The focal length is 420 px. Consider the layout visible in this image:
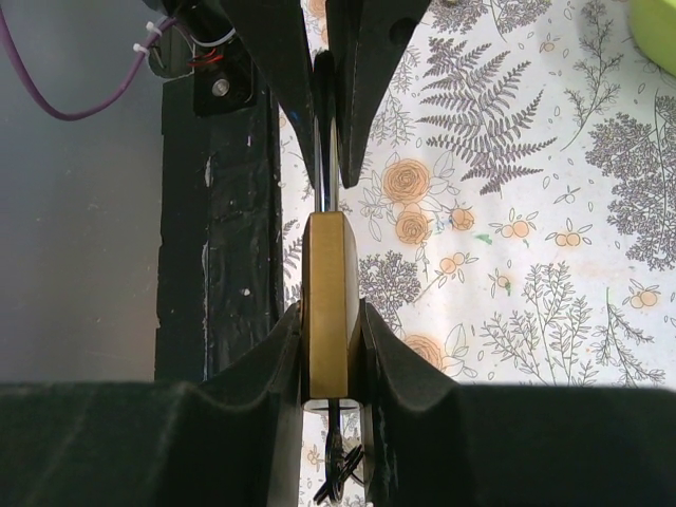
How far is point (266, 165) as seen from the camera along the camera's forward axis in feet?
1.298

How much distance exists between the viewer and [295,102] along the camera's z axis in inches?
5.25

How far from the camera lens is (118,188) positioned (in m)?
0.444

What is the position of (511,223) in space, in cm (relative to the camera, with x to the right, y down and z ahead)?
(13.2, -2.7, 31.6)

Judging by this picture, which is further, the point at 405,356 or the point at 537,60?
the point at 537,60

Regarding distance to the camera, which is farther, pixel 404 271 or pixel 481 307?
pixel 404 271

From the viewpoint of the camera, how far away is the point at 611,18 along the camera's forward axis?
326 mm

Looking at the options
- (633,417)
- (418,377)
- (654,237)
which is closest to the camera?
(633,417)

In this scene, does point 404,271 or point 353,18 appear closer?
point 353,18

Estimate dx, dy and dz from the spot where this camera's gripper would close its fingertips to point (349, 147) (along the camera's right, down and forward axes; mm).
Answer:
(5, -60, 6)

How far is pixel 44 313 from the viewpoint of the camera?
0.439m

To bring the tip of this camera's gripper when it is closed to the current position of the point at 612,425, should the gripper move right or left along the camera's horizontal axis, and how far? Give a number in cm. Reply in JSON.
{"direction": "right", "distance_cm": 2.3}

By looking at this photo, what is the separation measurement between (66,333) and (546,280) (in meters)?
0.454

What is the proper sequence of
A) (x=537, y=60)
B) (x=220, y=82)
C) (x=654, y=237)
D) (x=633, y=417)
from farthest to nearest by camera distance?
(x=220, y=82), (x=537, y=60), (x=654, y=237), (x=633, y=417)

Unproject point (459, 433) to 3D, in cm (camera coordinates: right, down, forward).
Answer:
(1.2, 1.8, 4.2)

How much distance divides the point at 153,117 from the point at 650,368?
500 millimetres

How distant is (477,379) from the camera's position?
0.985 feet

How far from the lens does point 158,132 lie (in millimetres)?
443

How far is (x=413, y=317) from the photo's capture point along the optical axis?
1.059 feet

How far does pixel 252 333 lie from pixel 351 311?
0.276 metres

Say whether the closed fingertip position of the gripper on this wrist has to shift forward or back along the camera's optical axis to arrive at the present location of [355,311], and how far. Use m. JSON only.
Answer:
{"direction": "back", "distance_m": 0.043}

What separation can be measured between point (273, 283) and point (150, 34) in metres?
0.343

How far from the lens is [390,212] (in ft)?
1.136

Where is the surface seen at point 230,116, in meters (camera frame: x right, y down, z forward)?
(-0.109, -0.144, 0.421)

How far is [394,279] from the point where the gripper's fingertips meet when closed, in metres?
0.190

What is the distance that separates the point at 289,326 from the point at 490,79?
0.317m

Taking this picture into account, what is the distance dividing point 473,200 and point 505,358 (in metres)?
0.123
